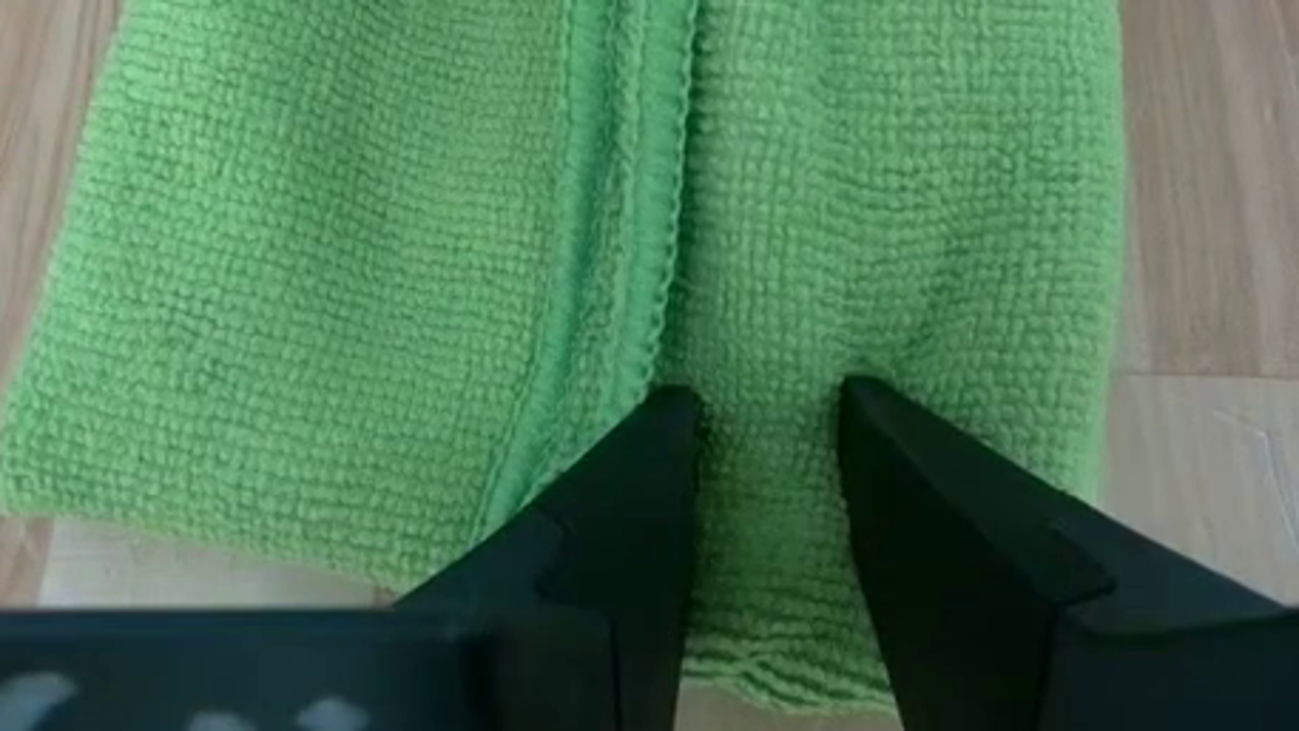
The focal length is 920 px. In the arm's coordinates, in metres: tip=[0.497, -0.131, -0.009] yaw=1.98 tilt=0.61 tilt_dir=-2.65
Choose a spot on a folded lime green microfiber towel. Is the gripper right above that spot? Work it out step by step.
Folded lime green microfiber towel: pixel (615, 146)
Going straight down, the gripper lands at: (760, 427)
Offset right in the image: about -0.017 m
Offset up in the image: about 0.031 m
Image right, in the arm's axes = (cos(yaw), sin(yaw)) = (cos(1.98), sin(1.98)) = (-0.398, 0.917)
Image up, in the arm's axes = (-sin(yaw), cos(yaw)) = (-0.917, -0.398)
Move = offset right * image right + offset up * image up = -0.017 * (-0.398, 0.917) + 0.031 * (-0.917, -0.398) = (-0.022, -0.028) m
Goal = tip + move = (0.497, -0.131) + (-0.022, -0.028) = (0.475, -0.159) m
Length of the move = sqrt((-0.022)^2 + (-0.028)^2) = 0.036 m
Lined up (within 0.02 m)? 0.036 >= 0.02, so no
